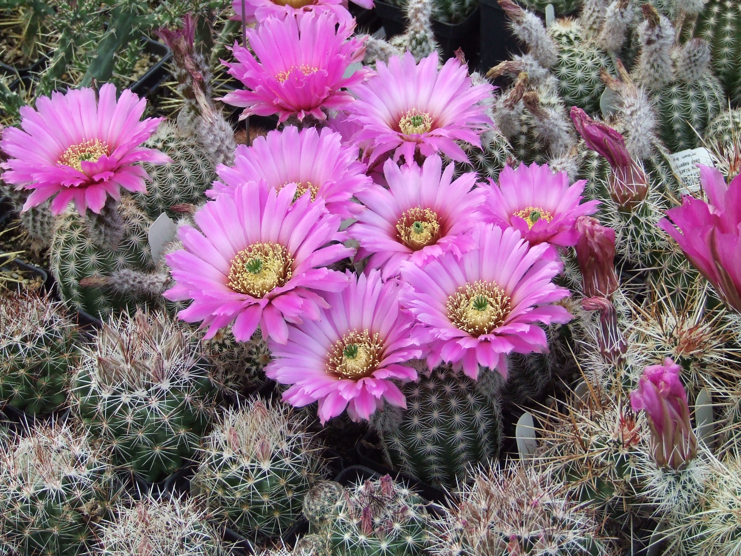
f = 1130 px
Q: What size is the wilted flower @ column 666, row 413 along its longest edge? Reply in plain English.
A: Along its longest axis, the wilted flower @ column 666, row 413 measures 1.8 inches.
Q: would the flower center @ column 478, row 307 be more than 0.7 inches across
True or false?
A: True
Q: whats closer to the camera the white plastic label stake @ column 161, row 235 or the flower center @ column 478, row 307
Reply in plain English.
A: In the depth comparison of the white plastic label stake @ column 161, row 235 and the flower center @ column 478, row 307, the closer one is the flower center.
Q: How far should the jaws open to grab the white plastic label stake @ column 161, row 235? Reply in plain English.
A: The real width of the white plastic label stake @ column 161, row 235 is roughly 0.6 inches.
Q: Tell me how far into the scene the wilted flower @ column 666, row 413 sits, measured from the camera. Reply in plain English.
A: Along the camera's viewing axis, the wilted flower @ column 666, row 413 is 19.4 inches out.
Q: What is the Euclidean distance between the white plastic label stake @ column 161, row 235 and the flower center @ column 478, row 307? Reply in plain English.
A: The segment joining the white plastic label stake @ column 161, row 235 and the flower center @ column 478, row 307 has a length of 8.6 inches.
